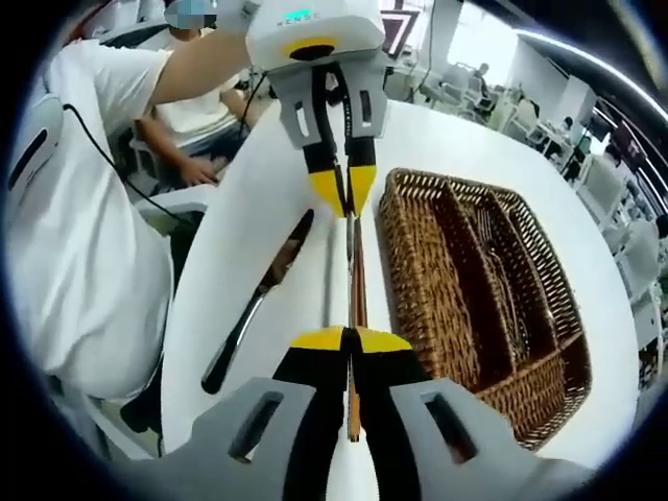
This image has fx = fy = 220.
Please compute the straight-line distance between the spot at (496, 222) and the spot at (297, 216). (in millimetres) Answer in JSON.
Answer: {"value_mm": 264}
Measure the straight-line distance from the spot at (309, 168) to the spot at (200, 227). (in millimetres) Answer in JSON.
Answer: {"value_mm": 166}
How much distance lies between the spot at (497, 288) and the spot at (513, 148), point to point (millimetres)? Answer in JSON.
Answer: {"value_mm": 709}
